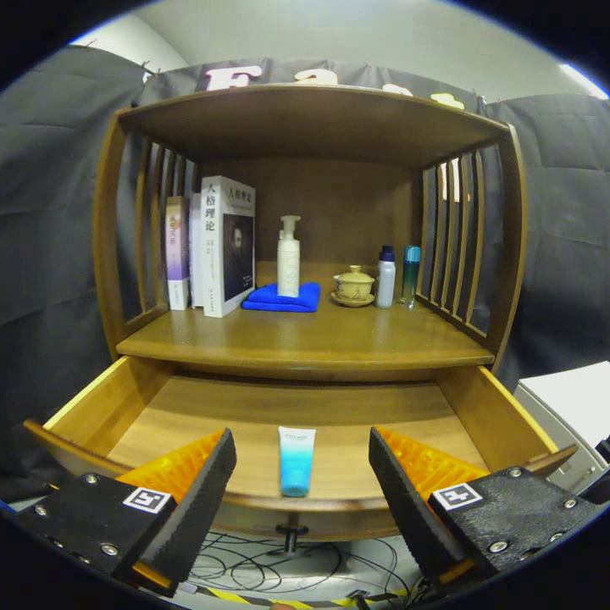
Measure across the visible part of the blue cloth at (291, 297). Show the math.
True size ≈ 13.1 cm
Opposite edges: (247, 297), (318, 297)
Size in pixels = 318 − 247 = 71 px
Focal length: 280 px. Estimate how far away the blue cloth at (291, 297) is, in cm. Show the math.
Depth = focal length × true size ÷ size in pixels = 280 × 13.1 ÷ 71 = 51.7 cm
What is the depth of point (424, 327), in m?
0.418
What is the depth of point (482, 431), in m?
0.272
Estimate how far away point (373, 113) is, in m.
0.267
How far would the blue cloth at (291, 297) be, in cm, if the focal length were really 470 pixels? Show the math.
Depth = focal length × true size ÷ size in pixels = 470 × 13.1 ÷ 71 = 86.7 cm
